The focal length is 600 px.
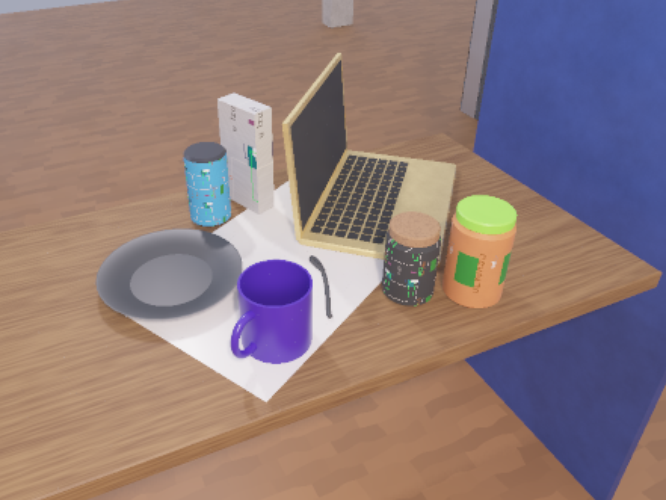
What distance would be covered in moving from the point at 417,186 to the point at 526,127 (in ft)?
0.94

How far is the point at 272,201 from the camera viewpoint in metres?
0.98

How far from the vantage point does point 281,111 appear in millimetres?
2826

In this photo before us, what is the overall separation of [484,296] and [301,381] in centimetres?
26.1

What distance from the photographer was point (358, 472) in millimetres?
1307

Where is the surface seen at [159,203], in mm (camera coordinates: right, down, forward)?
(-294, -79, 989)

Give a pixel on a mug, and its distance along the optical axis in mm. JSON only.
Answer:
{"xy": [274, 325], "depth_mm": 676}

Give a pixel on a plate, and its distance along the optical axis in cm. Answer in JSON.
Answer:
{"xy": [168, 274], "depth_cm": 83.1}

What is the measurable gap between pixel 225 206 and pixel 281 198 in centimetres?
11.7

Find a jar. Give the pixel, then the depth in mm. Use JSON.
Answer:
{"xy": [411, 259], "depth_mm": 751}

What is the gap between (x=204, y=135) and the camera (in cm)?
259.6

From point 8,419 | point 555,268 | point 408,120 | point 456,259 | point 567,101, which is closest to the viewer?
point 8,419

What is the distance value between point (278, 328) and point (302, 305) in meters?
0.04

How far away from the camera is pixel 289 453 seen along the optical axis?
133.2cm

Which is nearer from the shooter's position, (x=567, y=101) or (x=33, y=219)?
(x=567, y=101)

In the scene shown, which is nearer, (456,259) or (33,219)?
(456,259)

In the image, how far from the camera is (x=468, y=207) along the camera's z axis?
755 millimetres

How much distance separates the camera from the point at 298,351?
0.71 meters

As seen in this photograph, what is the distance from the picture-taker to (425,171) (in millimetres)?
1074

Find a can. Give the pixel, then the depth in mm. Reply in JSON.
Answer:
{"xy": [207, 183], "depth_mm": 885}

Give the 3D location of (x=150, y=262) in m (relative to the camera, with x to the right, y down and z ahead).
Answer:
(-0.265, 0.018, 0.852)
